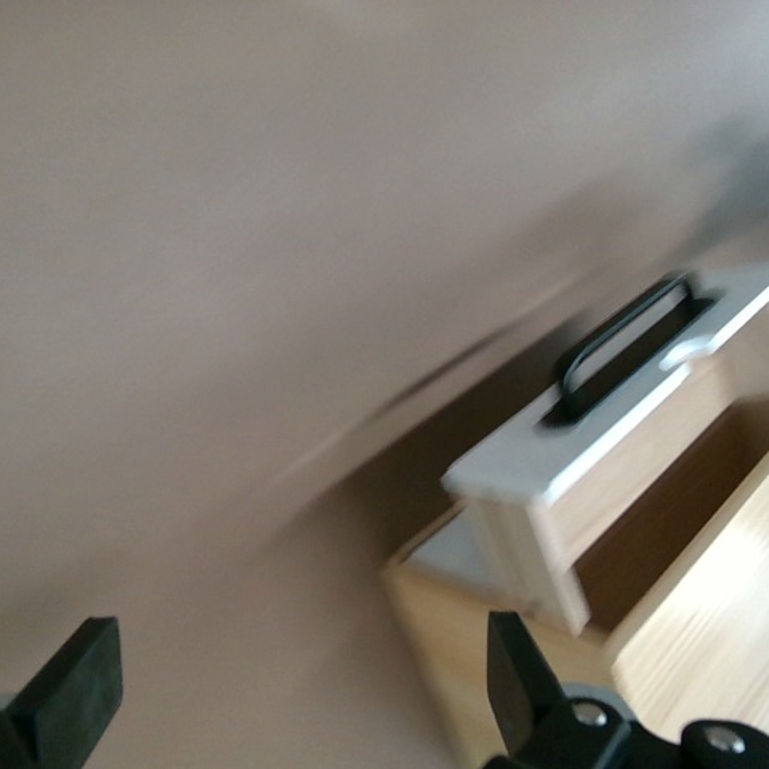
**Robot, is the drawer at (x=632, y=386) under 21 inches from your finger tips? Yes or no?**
Yes.

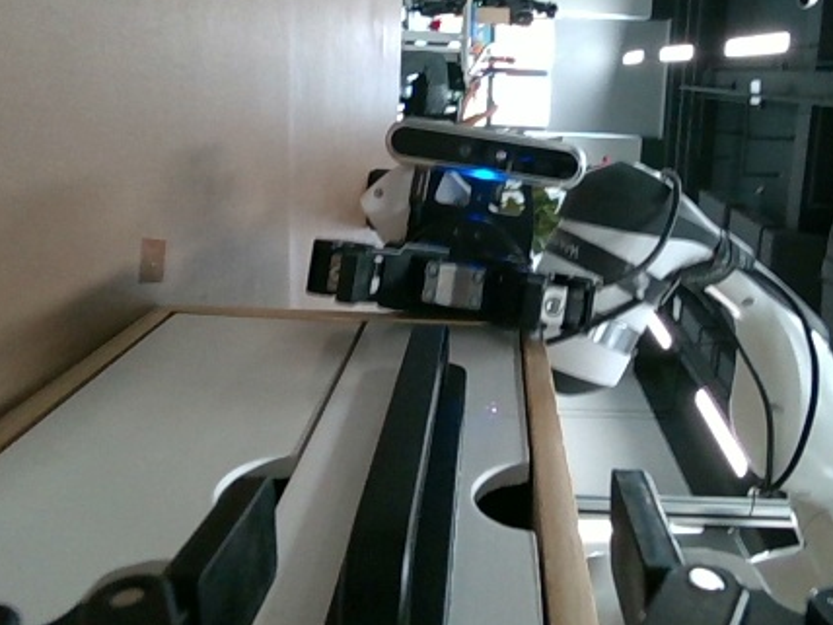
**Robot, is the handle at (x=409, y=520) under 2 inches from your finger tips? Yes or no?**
Yes.

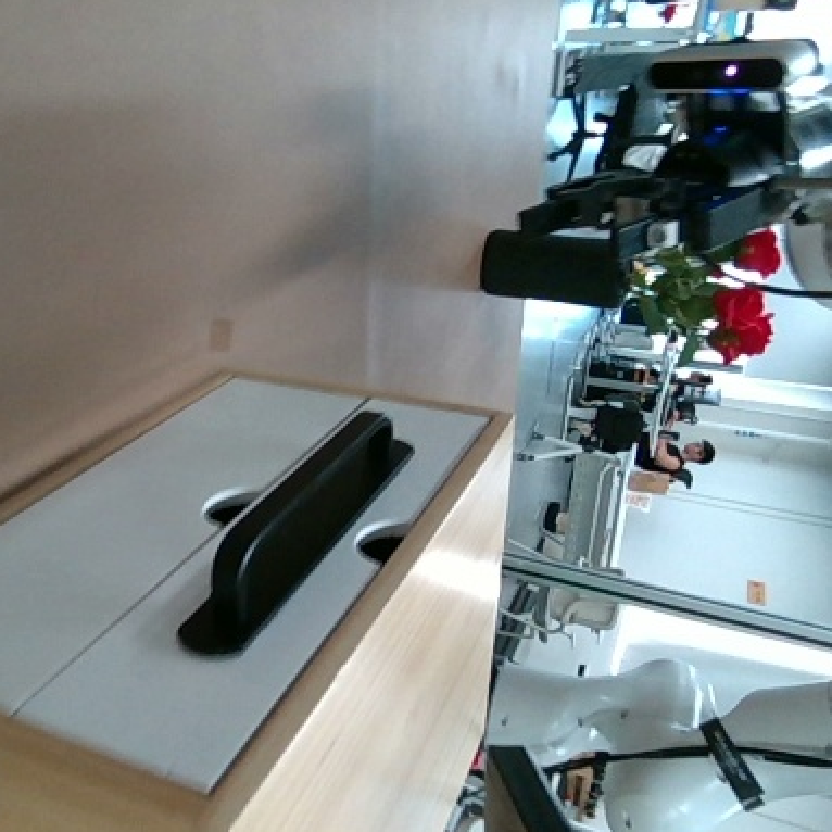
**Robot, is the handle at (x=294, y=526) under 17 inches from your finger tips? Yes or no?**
Yes.

